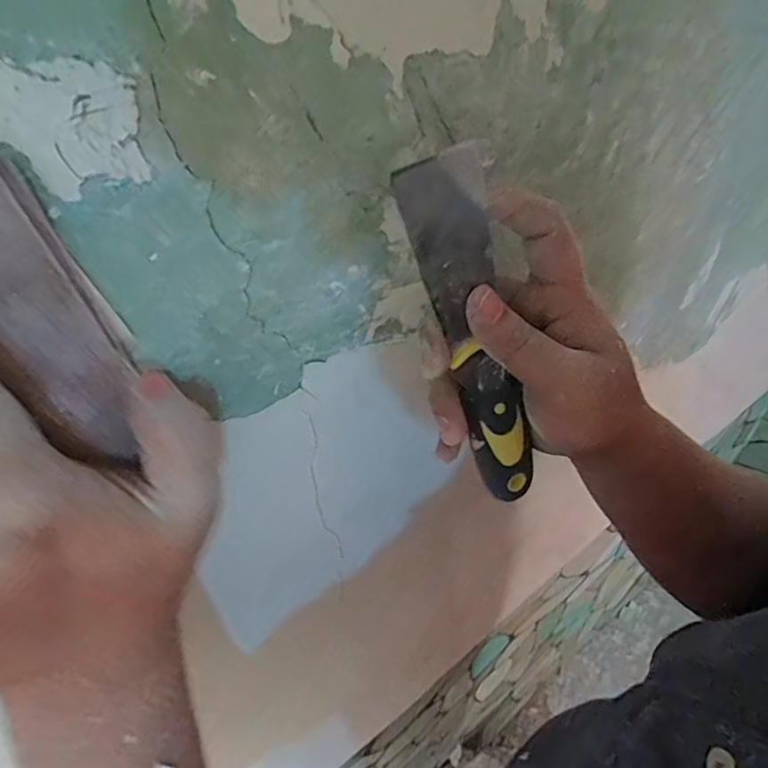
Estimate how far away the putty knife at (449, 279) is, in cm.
26.3
